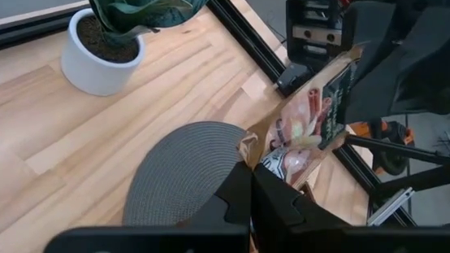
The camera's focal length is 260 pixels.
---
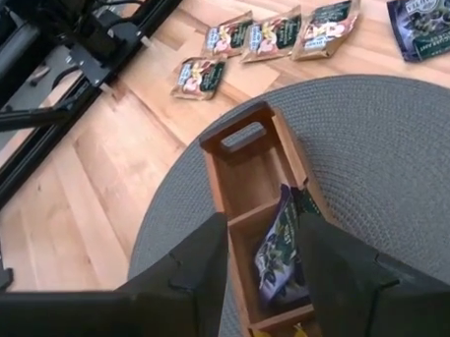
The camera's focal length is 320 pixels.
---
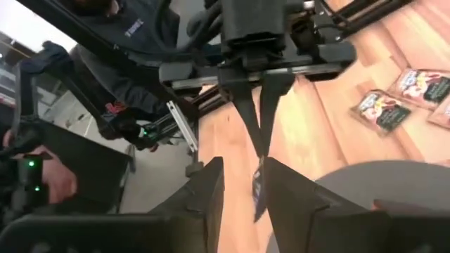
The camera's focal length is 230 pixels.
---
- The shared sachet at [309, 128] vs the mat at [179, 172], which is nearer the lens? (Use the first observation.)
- The shared sachet
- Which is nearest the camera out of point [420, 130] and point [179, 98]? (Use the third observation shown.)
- Point [420, 130]
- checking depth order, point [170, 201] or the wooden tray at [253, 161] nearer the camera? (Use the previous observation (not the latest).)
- The wooden tray at [253, 161]
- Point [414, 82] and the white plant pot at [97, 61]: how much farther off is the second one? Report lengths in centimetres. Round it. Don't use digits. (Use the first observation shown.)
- Seventeen centimetres
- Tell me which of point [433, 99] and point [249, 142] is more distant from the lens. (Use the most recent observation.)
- Point [249, 142]
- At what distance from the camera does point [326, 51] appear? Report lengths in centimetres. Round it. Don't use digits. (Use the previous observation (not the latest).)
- Thirty-three centimetres
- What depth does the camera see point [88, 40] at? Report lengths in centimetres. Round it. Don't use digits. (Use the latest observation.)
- Forty-seven centimetres
